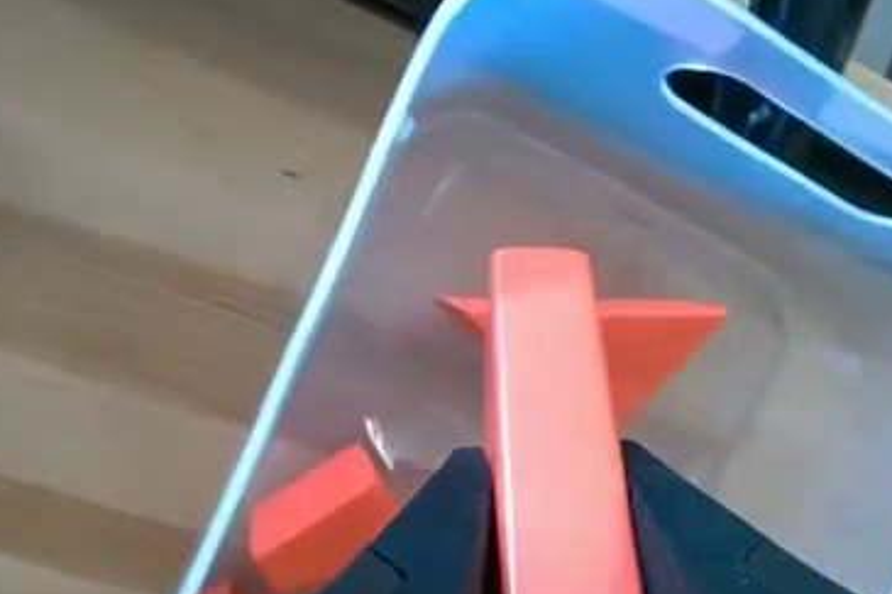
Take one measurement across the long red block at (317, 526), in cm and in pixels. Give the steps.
True span ≈ 2.9 cm
Edge pixels: (254, 567), (384, 484)
Span in pixels = √((384 - 254)² + (567 - 484)²) = 154 px
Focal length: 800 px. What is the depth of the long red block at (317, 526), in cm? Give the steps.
Distance = focal length · true span / span in pixels = 800 · 2.9 / 154 = 15.1 cm
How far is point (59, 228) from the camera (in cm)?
16.4
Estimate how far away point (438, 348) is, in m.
0.188
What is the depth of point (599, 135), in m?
0.186
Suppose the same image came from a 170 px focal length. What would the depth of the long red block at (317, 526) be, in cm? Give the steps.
Distance = focal length · true span / span in pixels = 170 · 2.9 / 154 = 3.2 cm
